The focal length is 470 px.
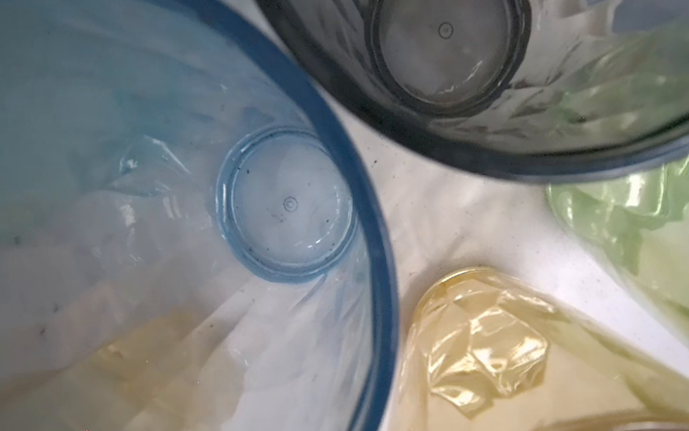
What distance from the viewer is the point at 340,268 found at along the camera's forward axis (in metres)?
0.20

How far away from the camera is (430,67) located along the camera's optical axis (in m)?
0.19

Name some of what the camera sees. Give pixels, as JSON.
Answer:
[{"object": "blue glass", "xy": [85, 260]}]

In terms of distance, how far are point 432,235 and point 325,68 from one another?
0.482ft

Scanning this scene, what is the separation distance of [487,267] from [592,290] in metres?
0.05

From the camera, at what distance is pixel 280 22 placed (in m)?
0.06

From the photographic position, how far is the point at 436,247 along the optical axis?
0.648ft

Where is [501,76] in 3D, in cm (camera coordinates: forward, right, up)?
(18.4, 6.1, 4.9)

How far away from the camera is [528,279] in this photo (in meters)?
0.20

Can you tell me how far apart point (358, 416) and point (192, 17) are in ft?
0.17

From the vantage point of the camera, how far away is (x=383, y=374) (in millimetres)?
62

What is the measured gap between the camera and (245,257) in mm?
206

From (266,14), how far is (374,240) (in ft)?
0.09

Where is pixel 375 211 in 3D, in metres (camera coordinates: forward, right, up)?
(0.059, 0.004, 0.000)

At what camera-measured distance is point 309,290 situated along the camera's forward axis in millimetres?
205
